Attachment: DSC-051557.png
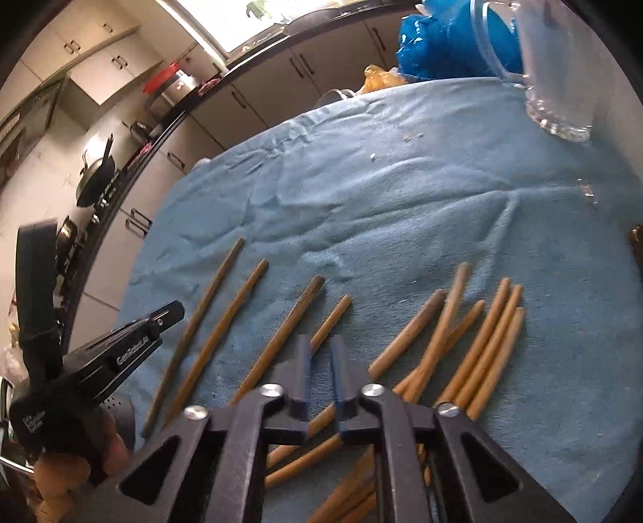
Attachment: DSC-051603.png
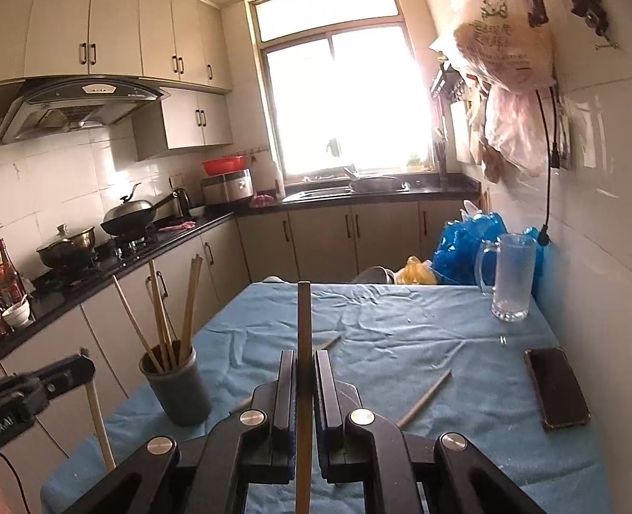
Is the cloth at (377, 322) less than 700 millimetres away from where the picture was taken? yes
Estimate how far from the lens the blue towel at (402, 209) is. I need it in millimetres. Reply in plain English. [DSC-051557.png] About 155 millimetres.
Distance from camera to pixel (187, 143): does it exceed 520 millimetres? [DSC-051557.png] yes
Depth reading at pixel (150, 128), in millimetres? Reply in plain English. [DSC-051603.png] Its depth is about 1523 millimetres.
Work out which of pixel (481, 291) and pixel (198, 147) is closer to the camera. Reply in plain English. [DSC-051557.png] Pixel (481, 291) is in front.
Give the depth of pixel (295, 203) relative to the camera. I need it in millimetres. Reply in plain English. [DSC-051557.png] Depth: 208 millimetres.
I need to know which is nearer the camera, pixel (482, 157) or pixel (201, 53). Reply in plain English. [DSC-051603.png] Pixel (482, 157) is closer to the camera.
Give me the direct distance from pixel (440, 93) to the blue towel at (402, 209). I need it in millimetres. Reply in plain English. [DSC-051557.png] My estimate is 183 millimetres.
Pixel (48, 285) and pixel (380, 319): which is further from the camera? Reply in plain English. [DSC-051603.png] Looks like pixel (48, 285).
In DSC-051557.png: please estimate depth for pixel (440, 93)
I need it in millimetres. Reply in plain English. The camera is 192 millimetres from pixel (440, 93).
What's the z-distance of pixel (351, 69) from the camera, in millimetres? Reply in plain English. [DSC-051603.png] Estimated at 1862 millimetres.
